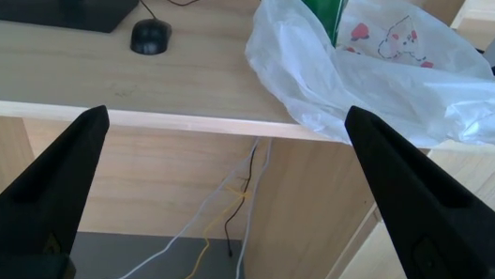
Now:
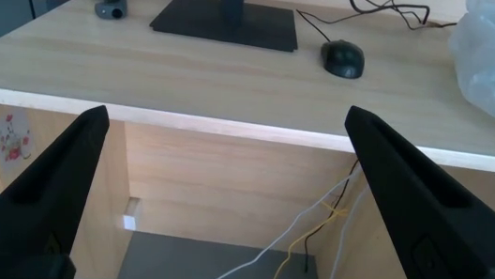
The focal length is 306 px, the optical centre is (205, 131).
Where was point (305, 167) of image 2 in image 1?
[209, 153]
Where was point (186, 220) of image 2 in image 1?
[107, 214]
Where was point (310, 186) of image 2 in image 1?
[219, 172]
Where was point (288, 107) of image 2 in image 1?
[54, 83]
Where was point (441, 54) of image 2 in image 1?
hidden
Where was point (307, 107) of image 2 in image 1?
[76, 82]
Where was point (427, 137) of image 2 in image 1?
[183, 105]
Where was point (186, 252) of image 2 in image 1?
[108, 246]
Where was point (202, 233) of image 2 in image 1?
[127, 226]
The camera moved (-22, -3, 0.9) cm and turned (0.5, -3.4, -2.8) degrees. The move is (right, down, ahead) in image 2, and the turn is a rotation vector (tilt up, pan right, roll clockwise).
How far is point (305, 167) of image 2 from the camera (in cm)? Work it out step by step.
Match in image 1: (209, 153)
Lens distortion: small
Corrected for the turn = (209, 153) rotated by (-0.5, 3.4, 2.8) degrees = (226, 156)
Shift in x = 226 - 305 = -79 px
Pixels from centre = 226 - 205 = 21 px
Depth = (focal length * move right - pixels from centre * move ahead) / shift = (306 * (-22) - 21 * 0.9) / (-79) = (-6732 - 18.9) / (-79) = -6750.9 / (-79) = 85.5 cm
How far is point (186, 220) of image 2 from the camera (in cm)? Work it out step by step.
Match in image 1: (107, 214)
Lens distortion: small
Corrected for the turn = (107, 214) rotated by (-0.5, 3.4, 2.8) degrees = (123, 211)
Shift in x = 123 - 186 = -63 px
Pixels from centre = 123 - 205 = -82 px
Depth = (focal length * move right - pixels from centre * move ahead) / shift = (306 * (-22) - (-82) * 0.9) / (-63) = (-6732 - (-73.8)) / (-63) = -6658.2 / (-63) = 105.7 cm
